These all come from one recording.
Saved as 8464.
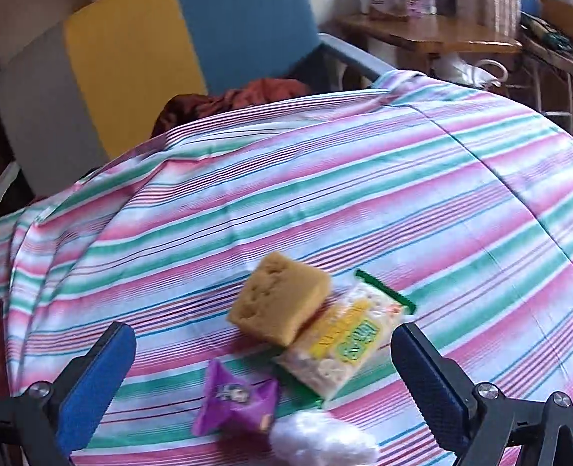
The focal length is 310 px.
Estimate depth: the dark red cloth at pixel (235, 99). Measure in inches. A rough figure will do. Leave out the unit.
22
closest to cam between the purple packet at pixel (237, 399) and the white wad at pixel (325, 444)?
white wad
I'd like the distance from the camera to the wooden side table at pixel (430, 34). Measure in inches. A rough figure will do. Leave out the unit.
28
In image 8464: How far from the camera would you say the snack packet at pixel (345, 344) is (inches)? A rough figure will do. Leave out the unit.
8
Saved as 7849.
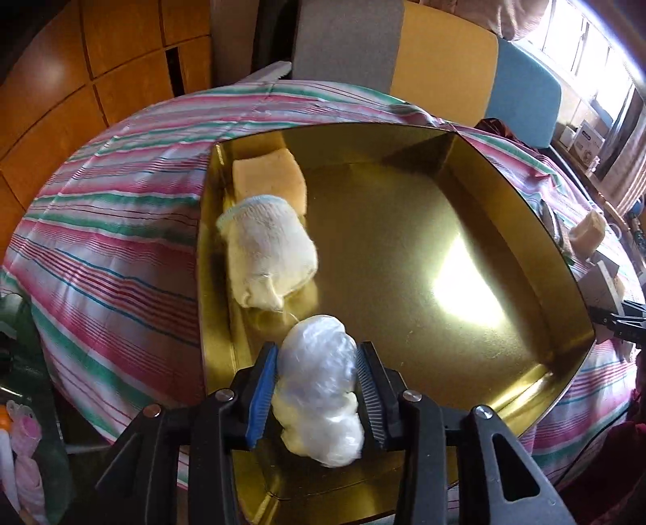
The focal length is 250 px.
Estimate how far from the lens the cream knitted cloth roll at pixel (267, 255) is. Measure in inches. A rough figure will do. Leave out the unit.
5
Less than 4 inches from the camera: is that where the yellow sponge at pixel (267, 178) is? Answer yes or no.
no
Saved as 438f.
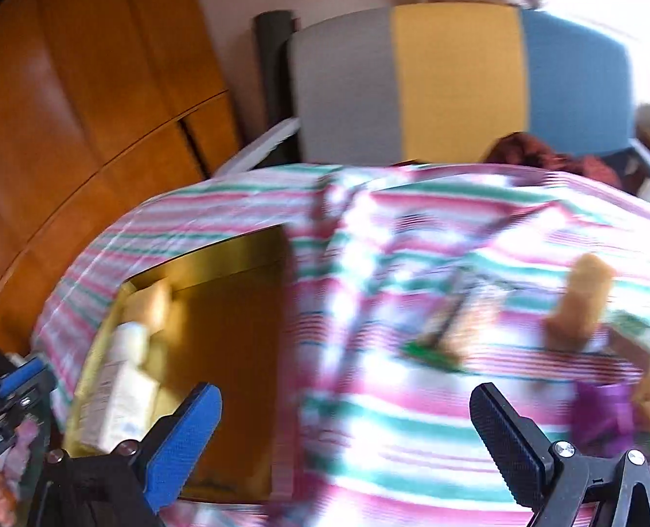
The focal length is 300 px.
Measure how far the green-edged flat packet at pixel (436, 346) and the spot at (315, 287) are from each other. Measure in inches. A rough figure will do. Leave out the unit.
6
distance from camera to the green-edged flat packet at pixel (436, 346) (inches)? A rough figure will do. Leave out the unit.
9
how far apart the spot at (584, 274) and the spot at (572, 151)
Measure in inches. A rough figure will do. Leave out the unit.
30
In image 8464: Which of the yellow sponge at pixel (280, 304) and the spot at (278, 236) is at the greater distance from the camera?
spot at (278, 236)
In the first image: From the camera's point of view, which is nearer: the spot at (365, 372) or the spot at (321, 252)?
spot at (365, 372)
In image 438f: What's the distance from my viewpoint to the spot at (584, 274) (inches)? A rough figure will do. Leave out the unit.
7
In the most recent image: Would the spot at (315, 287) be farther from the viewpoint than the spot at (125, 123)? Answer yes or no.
no
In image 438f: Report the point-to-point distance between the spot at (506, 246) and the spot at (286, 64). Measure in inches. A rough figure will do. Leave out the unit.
42
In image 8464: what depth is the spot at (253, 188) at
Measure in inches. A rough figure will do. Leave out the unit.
15
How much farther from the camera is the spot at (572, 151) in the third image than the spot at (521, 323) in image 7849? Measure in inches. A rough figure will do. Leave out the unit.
17
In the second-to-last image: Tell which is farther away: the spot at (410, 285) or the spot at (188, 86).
spot at (188, 86)
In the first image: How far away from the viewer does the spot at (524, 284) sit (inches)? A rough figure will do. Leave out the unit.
9
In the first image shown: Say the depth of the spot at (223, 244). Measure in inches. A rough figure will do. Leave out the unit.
13
